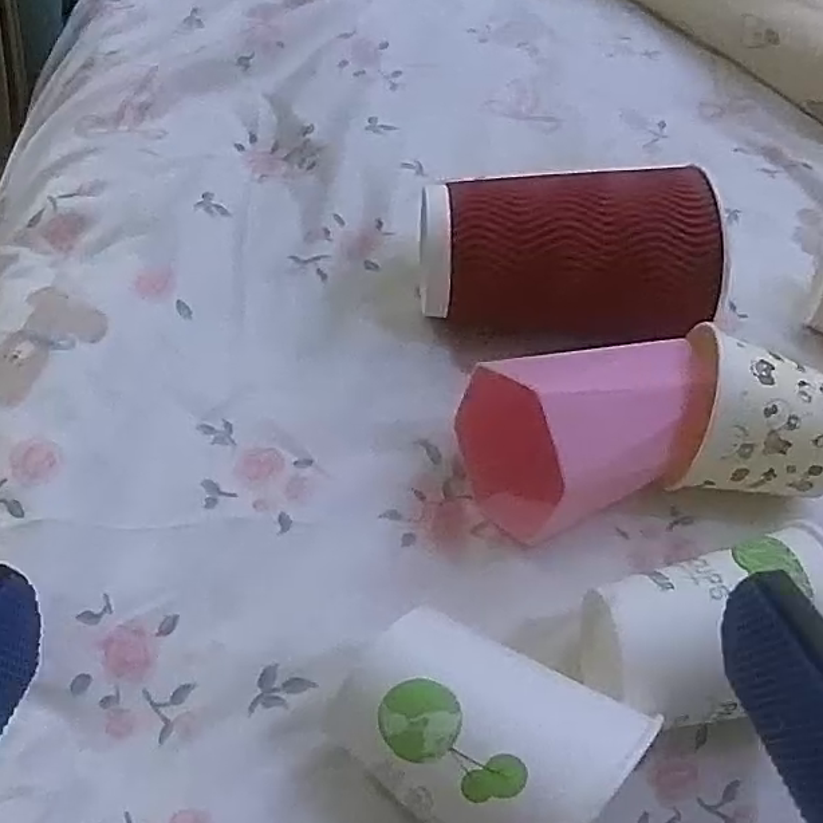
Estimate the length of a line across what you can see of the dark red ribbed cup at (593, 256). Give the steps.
Real size ≈ 13.1 cm
Endpoints: (421, 266), (726, 250)
Apparent size = √((726 − 421)² + (266 − 250)²) = 305 px
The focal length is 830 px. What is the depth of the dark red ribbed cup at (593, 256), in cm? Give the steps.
Distance from the camera = focal length × real size / apparent size = 830 × 13.1 / 305 = 35.6 cm
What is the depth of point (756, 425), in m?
0.292
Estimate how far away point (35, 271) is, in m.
0.355
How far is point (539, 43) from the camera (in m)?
0.549
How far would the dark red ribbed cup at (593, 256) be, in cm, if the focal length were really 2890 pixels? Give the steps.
Distance from the camera = focal length × real size / apparent size = 2890 × 13.1 / 305 = 124.1 cm
